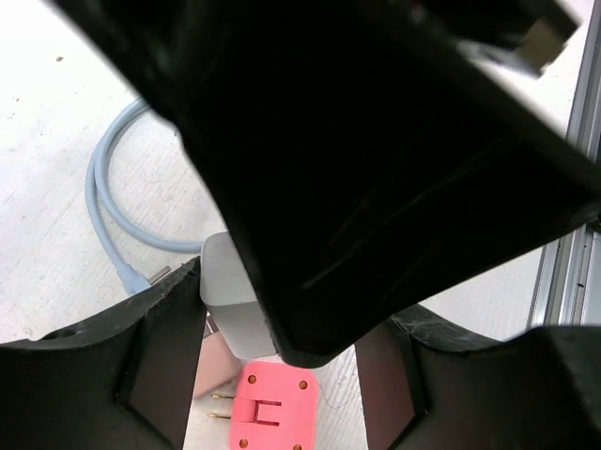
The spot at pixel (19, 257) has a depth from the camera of 285 mm.
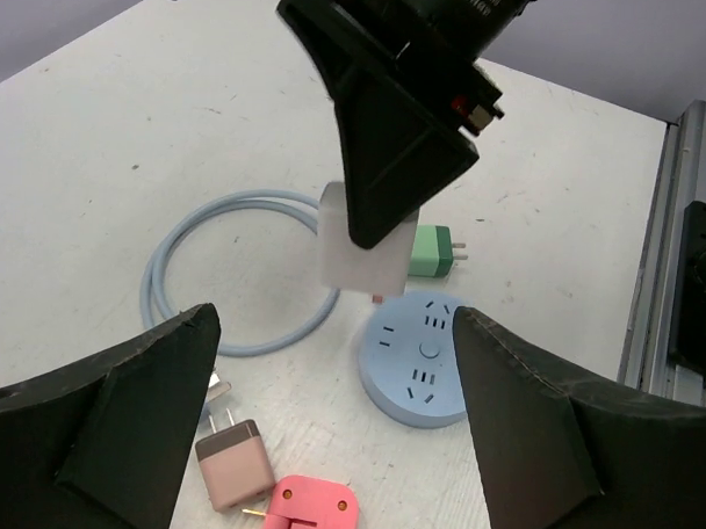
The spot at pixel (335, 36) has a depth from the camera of 169 mm.
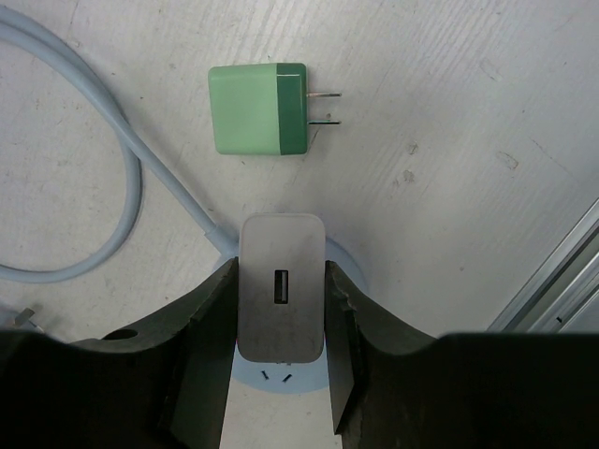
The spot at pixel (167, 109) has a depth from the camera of 193 mm.
